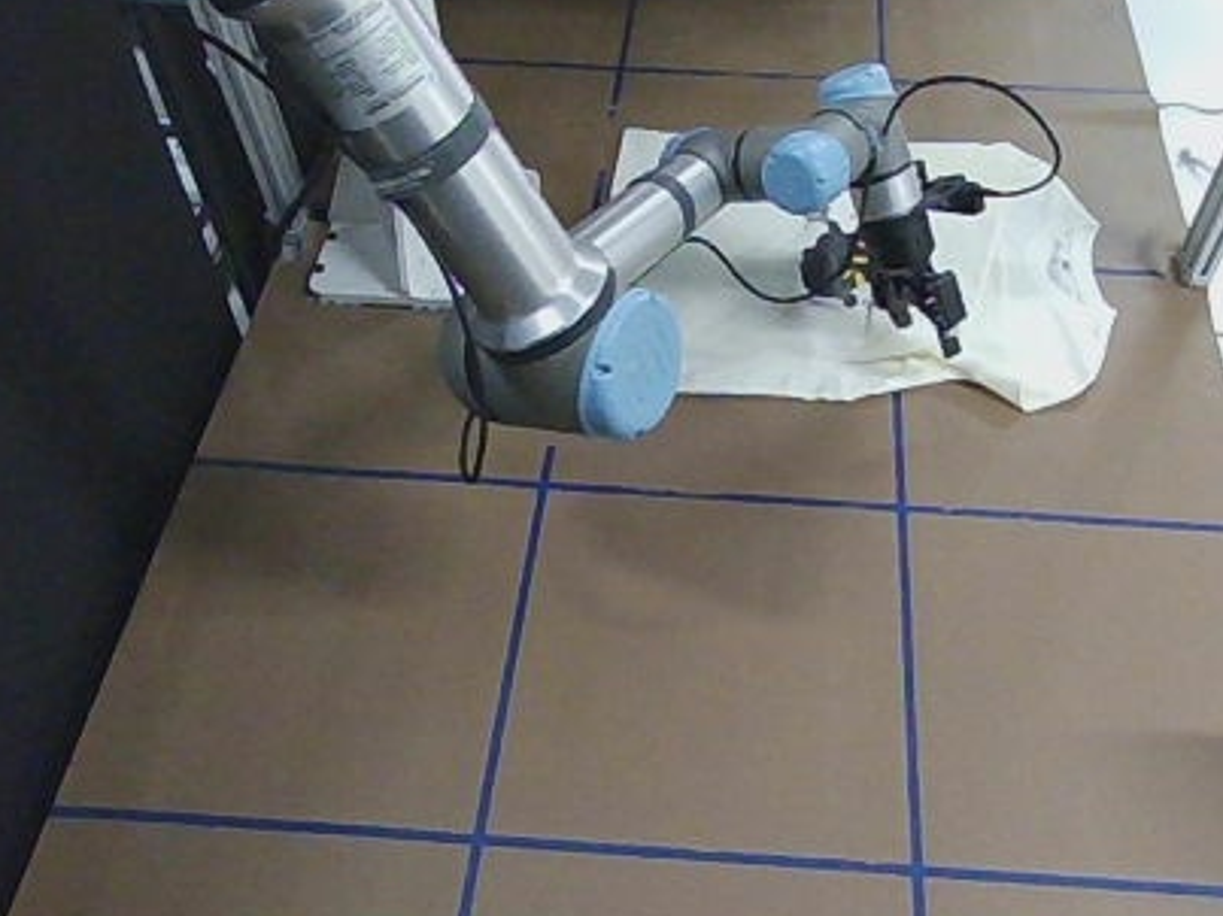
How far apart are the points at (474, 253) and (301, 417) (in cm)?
63.0
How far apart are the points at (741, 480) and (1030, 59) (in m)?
0.935
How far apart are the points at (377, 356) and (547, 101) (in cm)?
54.0
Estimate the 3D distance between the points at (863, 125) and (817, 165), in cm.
9.1
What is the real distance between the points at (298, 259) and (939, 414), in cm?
84.0
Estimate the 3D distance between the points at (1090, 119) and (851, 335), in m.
0.582
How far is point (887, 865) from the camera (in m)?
1.006
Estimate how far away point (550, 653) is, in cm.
113.0
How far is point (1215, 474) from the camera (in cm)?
126.2
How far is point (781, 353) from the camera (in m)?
1.366
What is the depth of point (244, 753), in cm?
106.6
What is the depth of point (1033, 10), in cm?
180.0
